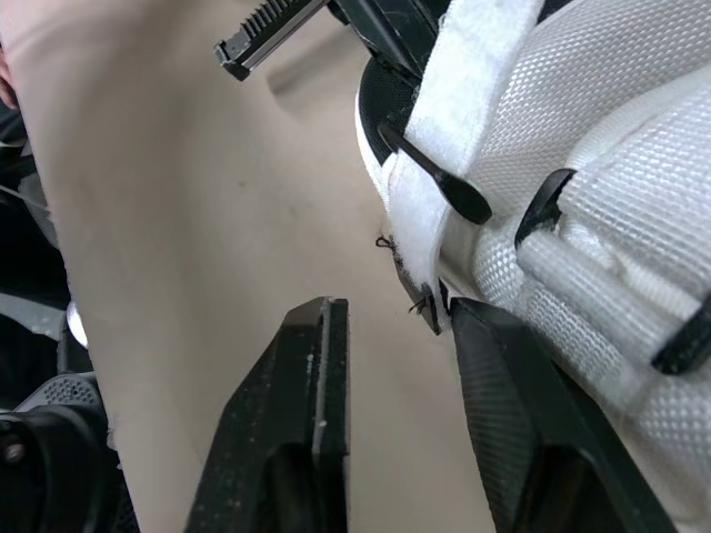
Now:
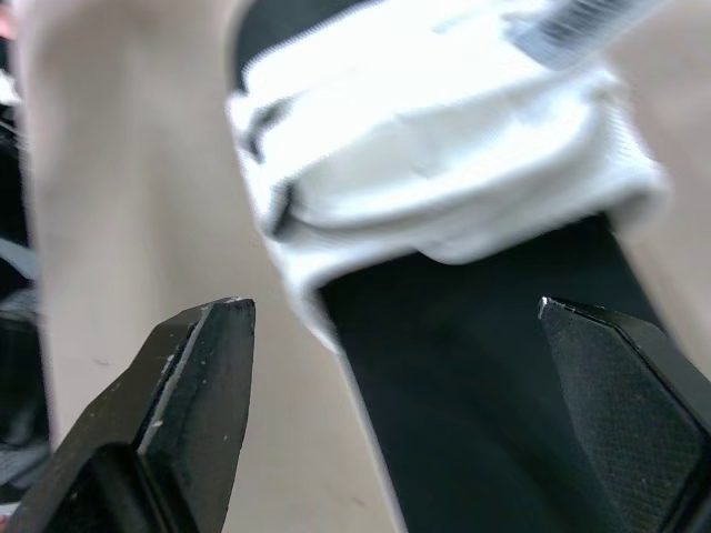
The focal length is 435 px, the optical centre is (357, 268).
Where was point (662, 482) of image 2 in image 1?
on the gripper
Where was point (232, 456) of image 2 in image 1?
on the gripper
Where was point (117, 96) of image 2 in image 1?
[197, 145]
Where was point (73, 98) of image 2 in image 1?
[135, 152]
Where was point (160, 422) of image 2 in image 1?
on the gripper
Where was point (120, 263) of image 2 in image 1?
hidden
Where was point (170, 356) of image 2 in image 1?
on the gripper
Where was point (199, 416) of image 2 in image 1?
on the gripper
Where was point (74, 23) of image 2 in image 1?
[117, 60]
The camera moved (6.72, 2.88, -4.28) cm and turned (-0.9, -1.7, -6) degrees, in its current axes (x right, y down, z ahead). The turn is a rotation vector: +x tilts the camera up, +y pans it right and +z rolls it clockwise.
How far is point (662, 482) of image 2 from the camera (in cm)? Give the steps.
Match in image 1: it moves with the camera, so can't triangulate
Depth by eye ~ 6.1 cm
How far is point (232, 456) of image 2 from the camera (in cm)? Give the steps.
Match in image 1: it moves with the camera, so can't triangulate
Depth by eye ~ 7.6 cm
